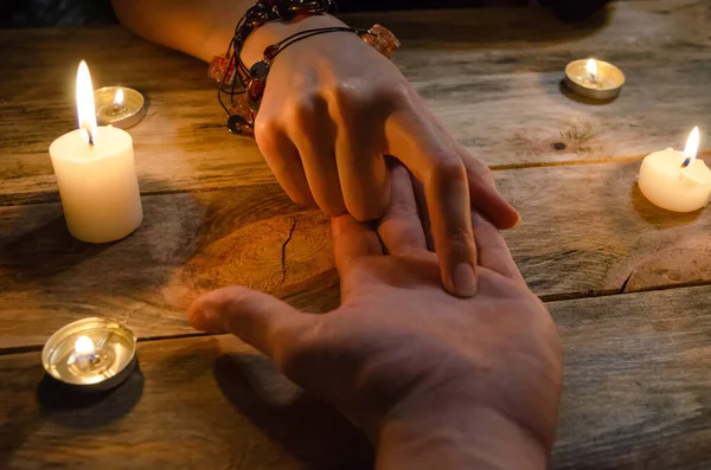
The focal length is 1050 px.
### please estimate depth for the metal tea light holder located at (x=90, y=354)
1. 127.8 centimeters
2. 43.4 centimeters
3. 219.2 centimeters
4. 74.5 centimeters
2.

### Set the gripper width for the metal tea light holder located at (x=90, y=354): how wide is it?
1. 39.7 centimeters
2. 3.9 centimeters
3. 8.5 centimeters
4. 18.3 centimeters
2.

